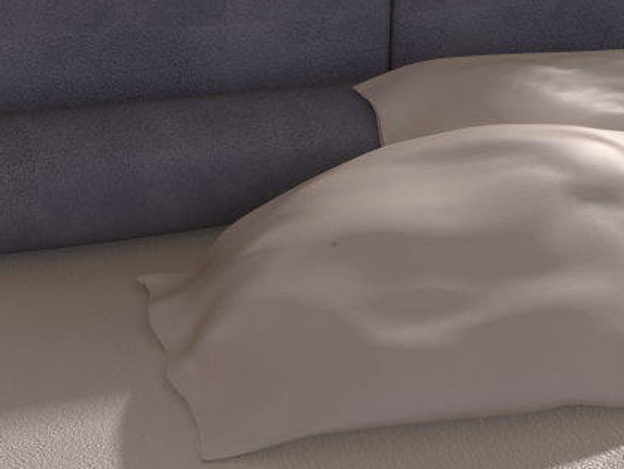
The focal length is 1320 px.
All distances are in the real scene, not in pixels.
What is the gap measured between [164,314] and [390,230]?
0.33m

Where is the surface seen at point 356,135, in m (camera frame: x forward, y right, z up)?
(2.01, 0.07, 0.15)

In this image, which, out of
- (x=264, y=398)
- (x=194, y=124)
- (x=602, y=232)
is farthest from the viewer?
(x=194, y=124)

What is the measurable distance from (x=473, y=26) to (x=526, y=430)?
773 mm

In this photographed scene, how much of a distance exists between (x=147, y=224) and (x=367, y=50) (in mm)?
475

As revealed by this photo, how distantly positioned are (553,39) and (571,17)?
5 cm

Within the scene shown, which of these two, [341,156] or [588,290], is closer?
[588,290]

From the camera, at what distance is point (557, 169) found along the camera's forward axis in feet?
6.08

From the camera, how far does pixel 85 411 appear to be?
169cm

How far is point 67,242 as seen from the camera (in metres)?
1.94

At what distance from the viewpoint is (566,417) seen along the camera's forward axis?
1729mm

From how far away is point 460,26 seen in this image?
2.19m

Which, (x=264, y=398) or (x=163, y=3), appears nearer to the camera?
(x=264, y=398)

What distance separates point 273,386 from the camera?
1.67 metres

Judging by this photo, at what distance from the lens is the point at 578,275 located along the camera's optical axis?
5.78ft

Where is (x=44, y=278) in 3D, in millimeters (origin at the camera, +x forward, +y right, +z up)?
(1919, -376, -64)

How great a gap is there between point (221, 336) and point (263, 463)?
18 cm

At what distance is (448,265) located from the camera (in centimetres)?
174

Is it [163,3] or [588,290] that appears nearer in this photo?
[588,290]

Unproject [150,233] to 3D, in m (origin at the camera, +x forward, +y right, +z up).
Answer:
(1.98, -0.24, 0.00)

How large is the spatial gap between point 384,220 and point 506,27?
60 cm

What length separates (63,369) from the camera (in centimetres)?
176

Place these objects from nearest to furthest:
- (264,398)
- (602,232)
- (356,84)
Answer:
(264,398), (602,232), (356,84)
